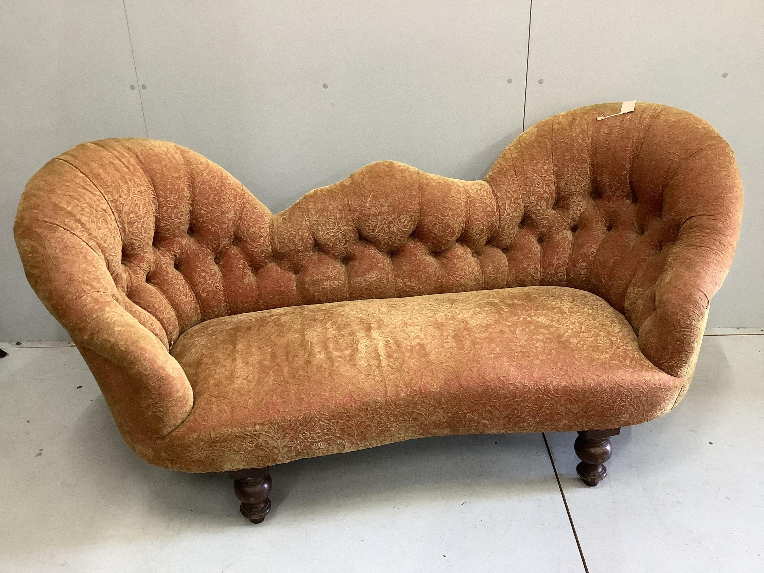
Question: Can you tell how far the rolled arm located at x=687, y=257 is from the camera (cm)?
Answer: 149.6 centimeters

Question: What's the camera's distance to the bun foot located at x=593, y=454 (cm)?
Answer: 155.0 centimeters

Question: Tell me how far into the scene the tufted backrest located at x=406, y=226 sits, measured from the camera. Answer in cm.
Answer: 176.0 centimeters

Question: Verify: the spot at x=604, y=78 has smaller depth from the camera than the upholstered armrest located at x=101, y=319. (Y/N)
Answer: N

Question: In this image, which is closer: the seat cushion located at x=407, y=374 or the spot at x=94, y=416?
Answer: the seat cushion located at x=407, y=374

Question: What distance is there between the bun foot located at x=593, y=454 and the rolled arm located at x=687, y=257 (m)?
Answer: 0.539 meters

